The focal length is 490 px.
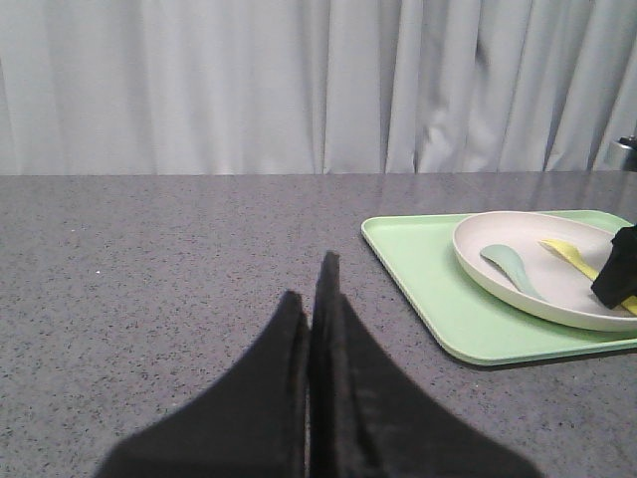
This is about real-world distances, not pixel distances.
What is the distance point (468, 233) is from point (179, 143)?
43.5cm

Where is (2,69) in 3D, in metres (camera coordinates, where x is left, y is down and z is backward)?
(0.408, -0.190, -0.632)

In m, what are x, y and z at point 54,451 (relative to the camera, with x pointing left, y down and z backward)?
(0.161, 0.142, -0.298)

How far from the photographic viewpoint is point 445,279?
511 millimetres

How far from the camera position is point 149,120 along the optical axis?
0.708m

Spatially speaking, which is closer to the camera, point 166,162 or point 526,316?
point 526,316

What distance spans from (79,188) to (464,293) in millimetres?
517

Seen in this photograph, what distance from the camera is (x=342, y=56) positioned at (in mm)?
719

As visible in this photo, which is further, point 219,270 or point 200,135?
point 200,135

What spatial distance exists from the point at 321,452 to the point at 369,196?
0.647 meters

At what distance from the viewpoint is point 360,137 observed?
787mm

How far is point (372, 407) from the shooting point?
7.0 centimetres

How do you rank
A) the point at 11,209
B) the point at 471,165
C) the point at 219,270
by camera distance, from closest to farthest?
the point at 219,270, the point at 11,209, the point at 471,165

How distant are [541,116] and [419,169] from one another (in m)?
0.234

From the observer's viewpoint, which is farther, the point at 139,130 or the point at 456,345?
the point at 139,130

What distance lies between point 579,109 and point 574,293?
491mm

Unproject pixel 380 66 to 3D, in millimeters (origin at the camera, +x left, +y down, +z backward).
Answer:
(-94, -231, -752)

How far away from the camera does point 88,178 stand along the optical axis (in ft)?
2.313

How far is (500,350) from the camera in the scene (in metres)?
0.411

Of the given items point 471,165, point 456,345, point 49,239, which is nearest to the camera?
point 456,345

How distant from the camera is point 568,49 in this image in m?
0.826

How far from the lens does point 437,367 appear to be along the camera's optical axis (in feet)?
1.275

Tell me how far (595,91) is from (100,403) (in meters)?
0.883
